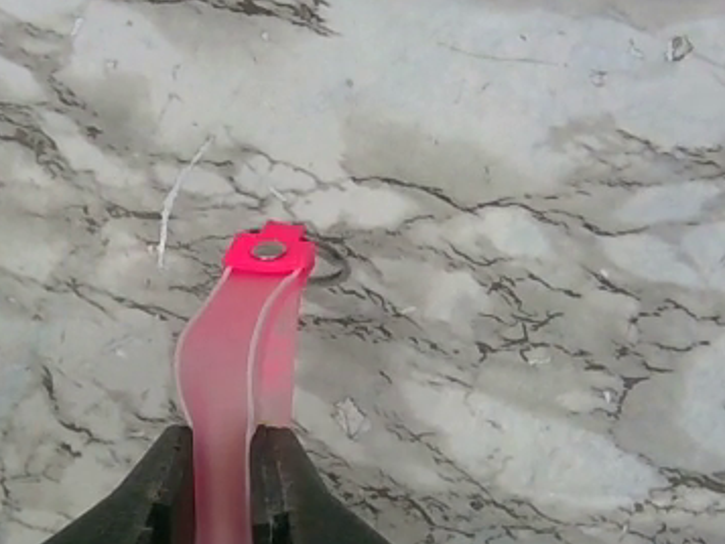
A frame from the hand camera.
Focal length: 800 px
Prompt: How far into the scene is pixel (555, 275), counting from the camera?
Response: approx. 240mm

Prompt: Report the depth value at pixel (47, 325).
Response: approx. 230mm

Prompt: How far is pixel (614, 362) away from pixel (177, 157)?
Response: approx. 141mm

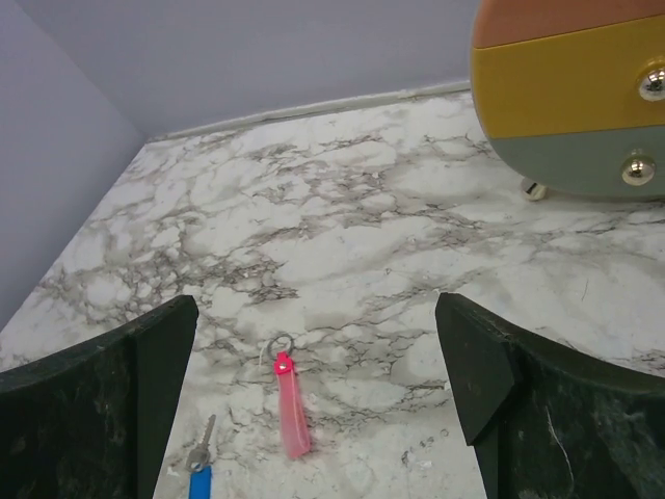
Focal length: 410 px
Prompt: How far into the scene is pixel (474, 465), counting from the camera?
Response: approx. 294mm

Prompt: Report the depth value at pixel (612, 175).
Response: approx. 332mm

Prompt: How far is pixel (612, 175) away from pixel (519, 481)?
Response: approx. 328mm

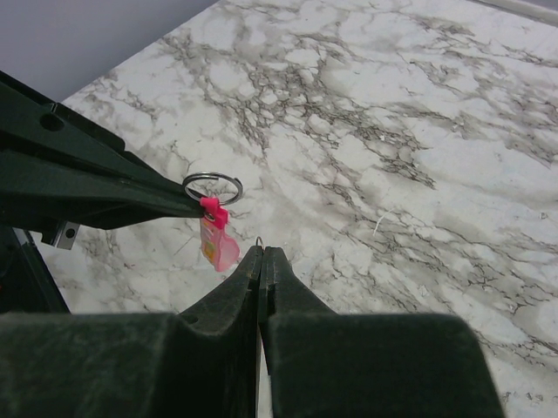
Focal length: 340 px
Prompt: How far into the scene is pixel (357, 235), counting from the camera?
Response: approx. 359mm

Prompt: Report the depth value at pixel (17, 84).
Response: approx. 177mm

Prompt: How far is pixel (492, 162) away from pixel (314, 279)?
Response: approx. 237mm

